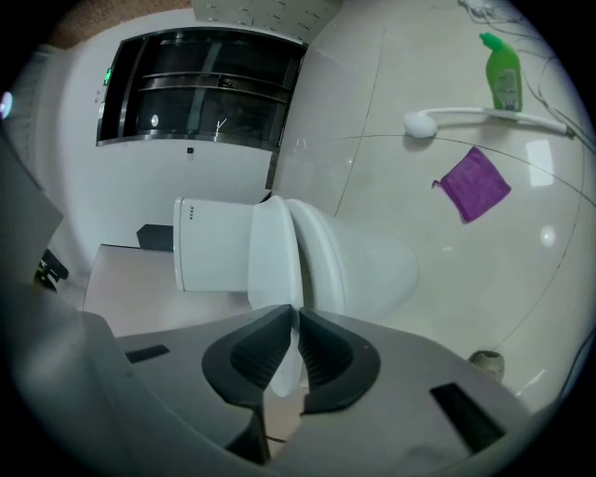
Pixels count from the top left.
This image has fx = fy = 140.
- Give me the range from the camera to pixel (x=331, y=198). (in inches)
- 30.4 in
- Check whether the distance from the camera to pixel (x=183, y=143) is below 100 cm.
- no
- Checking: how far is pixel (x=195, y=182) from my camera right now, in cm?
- 183.4 cm
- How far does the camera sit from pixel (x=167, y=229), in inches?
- 34.8 in
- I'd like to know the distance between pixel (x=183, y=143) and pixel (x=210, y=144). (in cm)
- 42.0 cm
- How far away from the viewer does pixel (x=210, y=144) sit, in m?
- 1.655 m
